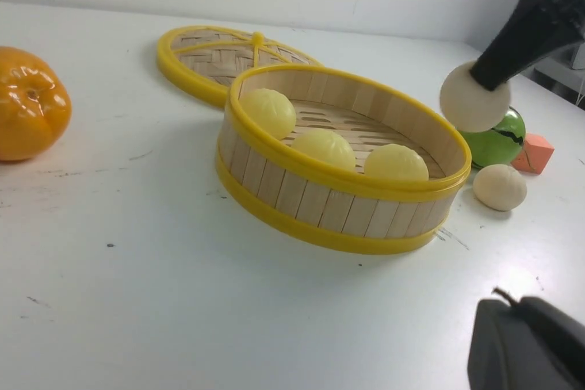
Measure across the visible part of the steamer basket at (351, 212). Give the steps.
Real span ~ 19.8 cm
Edges: (222, 124), (454, 196)
Apparent span = sqrt((454 - 222)**2 + (196 - 124)**2) = 243 px
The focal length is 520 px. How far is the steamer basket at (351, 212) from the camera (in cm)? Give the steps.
Distance = focal length * real span / apparent span = 520 * 19.8 / 243 = 42.4 cm
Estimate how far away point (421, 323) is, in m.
0.361
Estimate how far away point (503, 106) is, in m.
0.399
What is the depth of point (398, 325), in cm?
35.3
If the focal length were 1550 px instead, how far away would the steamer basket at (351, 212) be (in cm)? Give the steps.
Distance = focal length * real span / apparent span = 1550 * 19.8 / 243 = 126.3 cm
